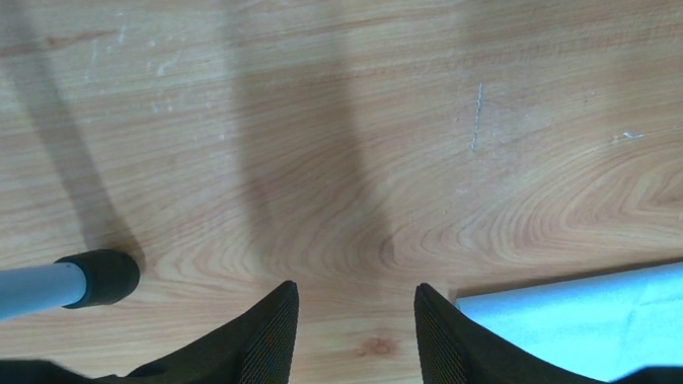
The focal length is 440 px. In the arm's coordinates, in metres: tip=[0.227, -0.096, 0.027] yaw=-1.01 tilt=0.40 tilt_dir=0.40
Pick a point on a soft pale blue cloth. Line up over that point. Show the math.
Soft pale blue cloth: pixel (671, 314)
Spot straight below the gripper: (350, 258)
Gap right in the picture ≈ 0.141 m
Gap up in the picture ≈ -0.032 m
Picture right, in the arm's axes = (cos(yaw), sin(yaw)) = (cos(-1.01), sin(-1.01)) = (0.532, -0.847)
Picture up, in the arm's axes = (-sin(yaw), cos(yaw)) = (0.847, 0.532)
Move = gap right × picture right + gap up × picture up = 0.141 × (0.532, -0.847) + (-0.032) × (0.847, 0.532) = (0.048, -0.136) m
New position = tip + move = (0.227, -0.096) + (0.048, -0.136) = (0.275, -0.232) m
Distance to move = √(0.048² + (-0.136)²) = 0.144 m
Lined up before the move (within 0.02 m)? 0.144 ≥ 0.02, so no
